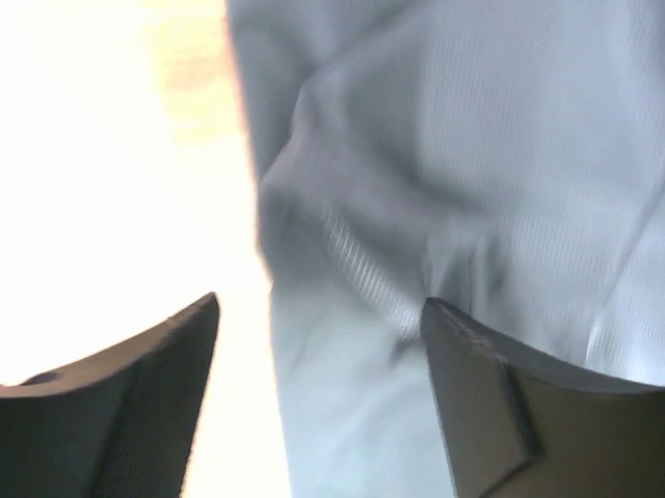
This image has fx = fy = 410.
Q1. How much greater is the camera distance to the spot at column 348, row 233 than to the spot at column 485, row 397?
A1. About 0.068 m.

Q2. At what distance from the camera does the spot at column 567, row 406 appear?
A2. About 0.061 m.

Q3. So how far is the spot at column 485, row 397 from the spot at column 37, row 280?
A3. About 0.195 m.

